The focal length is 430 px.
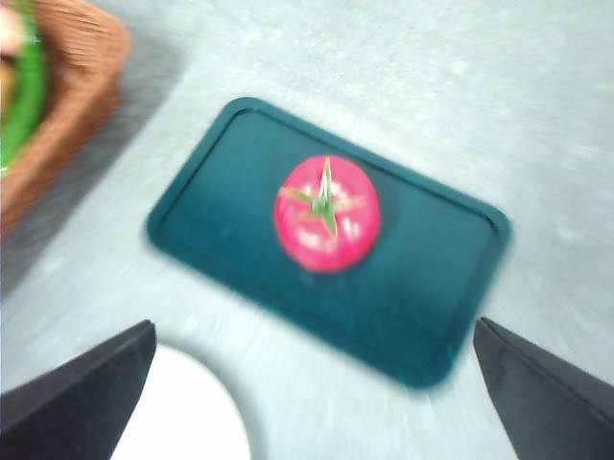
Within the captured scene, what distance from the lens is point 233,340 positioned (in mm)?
329

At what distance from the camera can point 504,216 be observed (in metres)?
0.342

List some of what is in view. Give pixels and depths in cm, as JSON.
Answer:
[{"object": "tomato", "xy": [326, 213], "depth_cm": 28.0}]

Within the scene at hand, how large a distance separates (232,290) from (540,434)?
270 millimetres

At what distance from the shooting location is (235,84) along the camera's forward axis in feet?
1.299

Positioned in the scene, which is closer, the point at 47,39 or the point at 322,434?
the point at 322,434

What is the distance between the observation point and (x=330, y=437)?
1.006 ft

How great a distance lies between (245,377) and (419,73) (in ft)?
0.981

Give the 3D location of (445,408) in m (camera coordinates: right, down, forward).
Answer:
(0.093, 0.128, 0.309)

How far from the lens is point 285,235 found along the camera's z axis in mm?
296

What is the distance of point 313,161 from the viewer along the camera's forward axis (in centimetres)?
30.1

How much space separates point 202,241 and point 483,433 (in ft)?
0.823

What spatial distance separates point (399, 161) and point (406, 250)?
79 mm

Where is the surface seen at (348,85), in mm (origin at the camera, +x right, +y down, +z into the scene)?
(31, -129, 391)

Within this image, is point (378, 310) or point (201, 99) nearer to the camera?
point (378, 310)

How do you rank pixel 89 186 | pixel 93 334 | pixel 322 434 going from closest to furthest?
pixel 322 434, pixel 93 334, pixel 89 186

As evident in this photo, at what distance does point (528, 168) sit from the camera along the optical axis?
0.361 metres

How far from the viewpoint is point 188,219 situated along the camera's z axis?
0.356 meters
